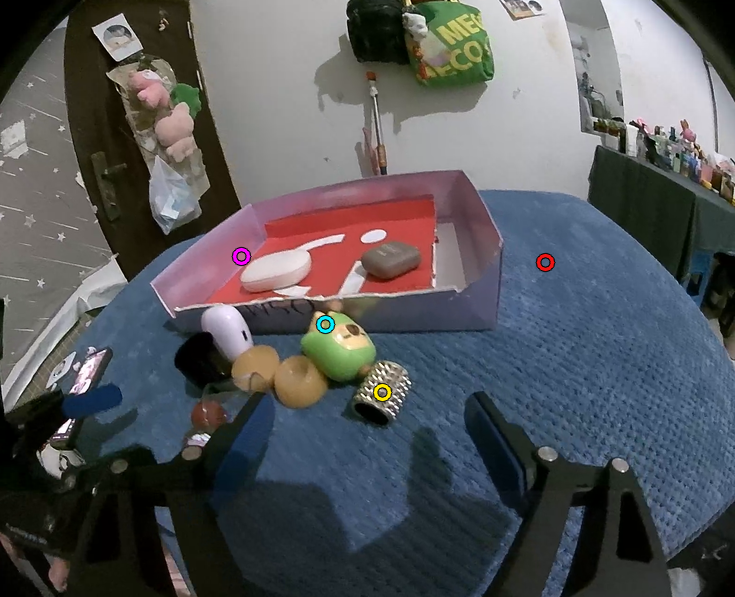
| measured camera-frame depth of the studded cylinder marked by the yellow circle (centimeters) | 14.4 |
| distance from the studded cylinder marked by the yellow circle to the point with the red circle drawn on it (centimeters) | 21.9 |
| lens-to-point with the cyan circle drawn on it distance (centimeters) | 17.5 |
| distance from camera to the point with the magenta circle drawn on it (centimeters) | 37.6 |
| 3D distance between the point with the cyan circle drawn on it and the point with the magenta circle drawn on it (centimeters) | 26.5 |
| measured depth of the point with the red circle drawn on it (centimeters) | 24.6 |
